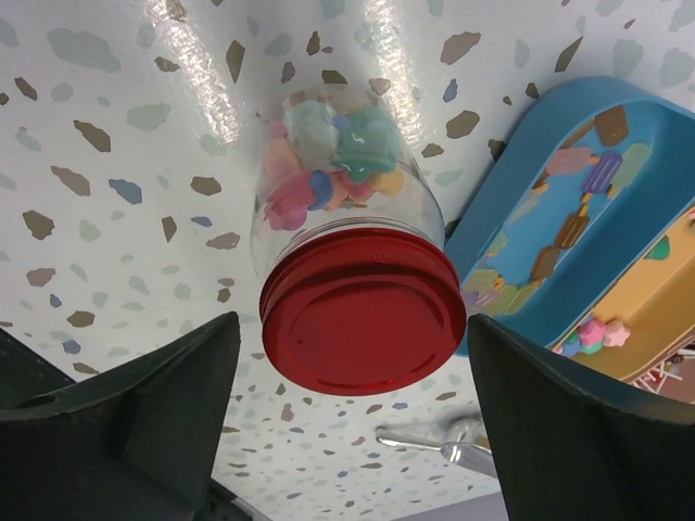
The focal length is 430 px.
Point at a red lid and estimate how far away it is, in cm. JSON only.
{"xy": [363, 314], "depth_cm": 12.5}
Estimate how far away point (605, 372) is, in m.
0.36
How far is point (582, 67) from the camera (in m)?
0.22
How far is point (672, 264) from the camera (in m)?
0.32
